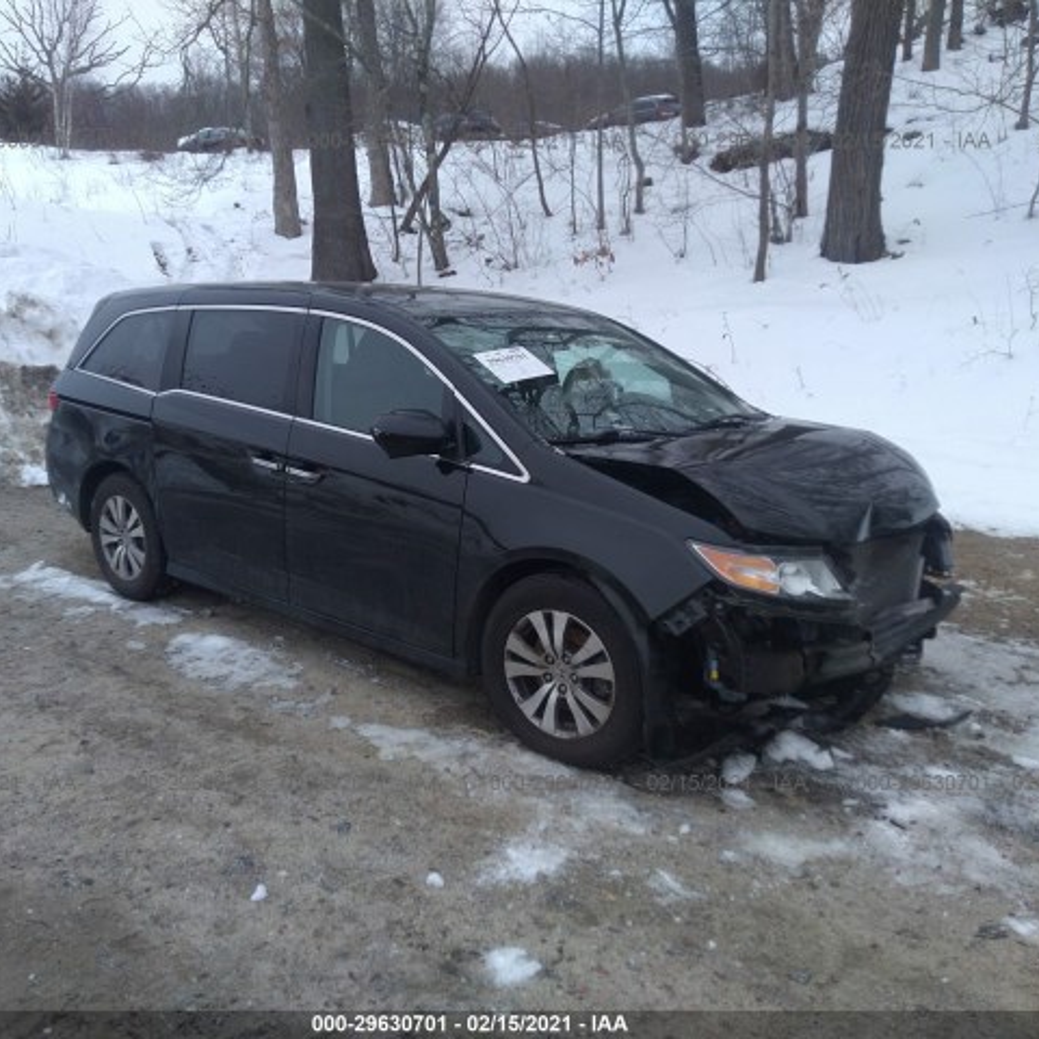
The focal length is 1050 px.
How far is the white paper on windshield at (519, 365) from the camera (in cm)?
449.6
